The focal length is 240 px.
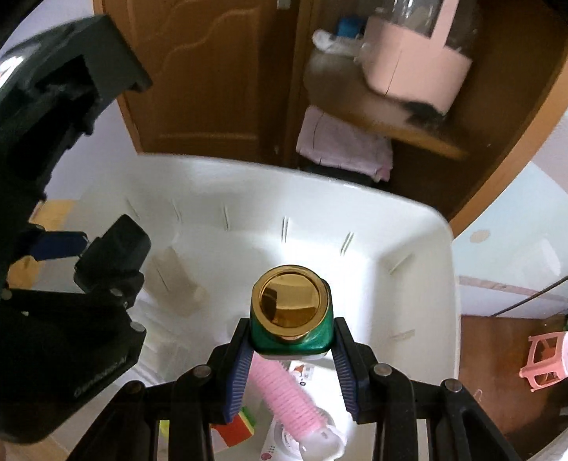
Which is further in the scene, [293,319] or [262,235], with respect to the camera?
[262,235]

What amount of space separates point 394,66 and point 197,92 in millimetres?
823

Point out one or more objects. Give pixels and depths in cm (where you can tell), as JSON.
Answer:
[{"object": "pink basket", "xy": [415, 71], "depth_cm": 29.8}, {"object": "gold cap", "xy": [291, 319], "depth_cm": 8.7}, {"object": "pink ribbed tube", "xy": [289, 397], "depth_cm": 12.1}, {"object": "coloured cube", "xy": [238, 428], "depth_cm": 10.2}, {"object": "pink stool", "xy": [549, 357]}]

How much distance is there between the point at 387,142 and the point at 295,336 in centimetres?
69.0

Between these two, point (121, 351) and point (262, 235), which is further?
point (262, 235)

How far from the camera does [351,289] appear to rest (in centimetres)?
20.9

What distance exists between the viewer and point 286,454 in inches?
4.46

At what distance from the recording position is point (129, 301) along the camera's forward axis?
0.367 ft

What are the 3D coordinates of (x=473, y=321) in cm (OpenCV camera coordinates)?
(88.2, 39.1, 80.6)

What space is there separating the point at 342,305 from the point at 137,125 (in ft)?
4.204

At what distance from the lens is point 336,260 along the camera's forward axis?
0.732 ft

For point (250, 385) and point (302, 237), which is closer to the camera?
point (250, 385)

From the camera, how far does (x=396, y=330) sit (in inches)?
6.97

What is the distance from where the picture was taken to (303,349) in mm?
90

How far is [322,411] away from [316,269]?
0.124m

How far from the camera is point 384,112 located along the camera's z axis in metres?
0.327

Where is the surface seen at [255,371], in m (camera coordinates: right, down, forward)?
(-0.019, 0.090, 0.136)

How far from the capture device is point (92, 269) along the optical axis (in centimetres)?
11.3
